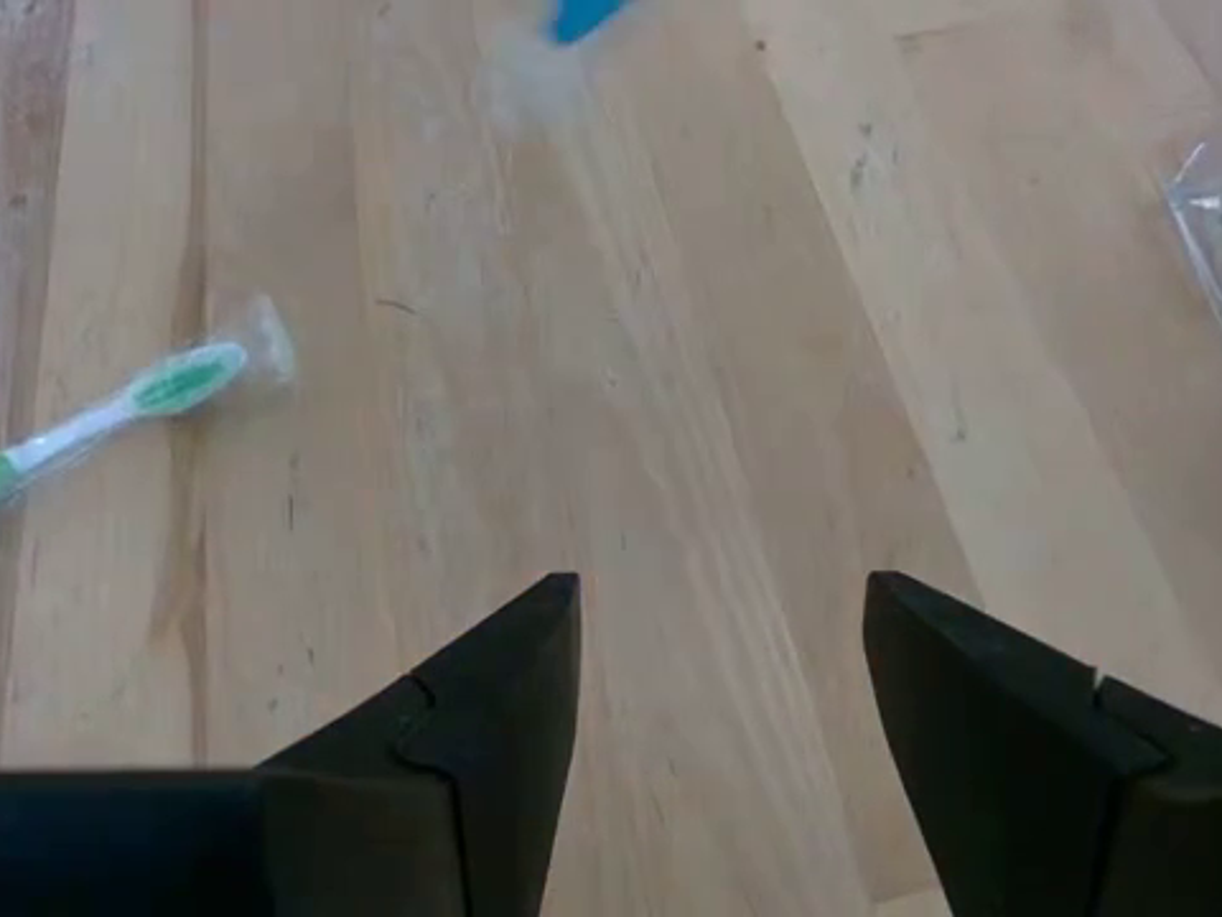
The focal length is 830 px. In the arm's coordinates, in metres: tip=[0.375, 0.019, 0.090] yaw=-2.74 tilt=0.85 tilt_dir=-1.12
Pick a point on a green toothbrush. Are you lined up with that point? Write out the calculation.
Green toothbrush: at (31, 459)
Spot straight below the gripper: (712, 727)
Gap right in the picture ≈ -0.177 m
Gap up in the picture ≈ 0.067 m
Picture right, in the arm's axes = (cos(yaw), sin(yaw)) = (cos(-2.74), sin(-2.74)) = (-0.920, -0.391)
Picture up, in the arm's axes = (-sin(yaw), cos(yaw)) = (0.391, -0.920)
Move = gap right * picture right + gap up * picture up = -0.177 * (-0.920, -0.391) + 0.067 * (0.391, -0.920) = (0.189, 0.008) m
Goal = tip + move = (0.375, 0.019) + (0.189, 0.008) = (0.564, 0.027) m
Distance to move = sqrt(0.189^2 + 0.008^2) = 0.189 m
Lined up (within 0.02 m)? 0.189 >= 0.02, so no
